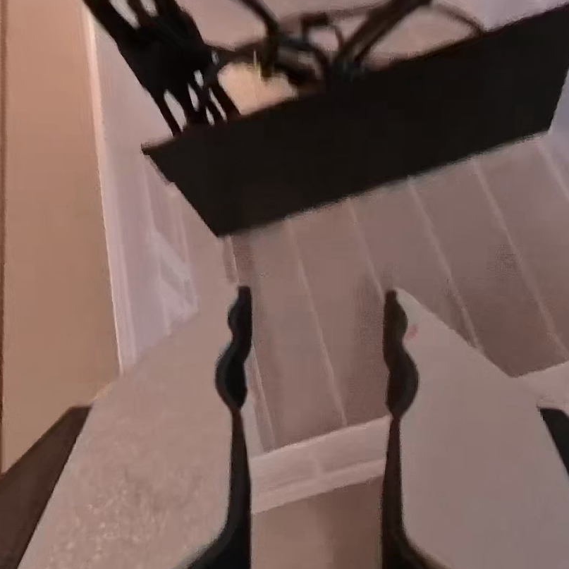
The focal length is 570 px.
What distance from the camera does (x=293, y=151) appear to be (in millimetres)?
268

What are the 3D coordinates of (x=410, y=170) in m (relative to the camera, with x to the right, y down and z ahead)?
(0.067, -0.057, 0.300)

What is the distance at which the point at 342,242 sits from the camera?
0.300m

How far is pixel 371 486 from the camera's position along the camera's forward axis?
9.36 inches

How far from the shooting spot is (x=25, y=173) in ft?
1.262

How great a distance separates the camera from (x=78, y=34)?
0.441m

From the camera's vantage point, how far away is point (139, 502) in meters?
0.075

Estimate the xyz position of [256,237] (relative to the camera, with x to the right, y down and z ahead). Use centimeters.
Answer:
(-1.3, -2.2, 31.5)

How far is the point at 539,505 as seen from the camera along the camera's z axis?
0.071m

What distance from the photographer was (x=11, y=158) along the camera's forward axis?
394 millimetres

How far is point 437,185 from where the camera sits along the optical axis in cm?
30.3
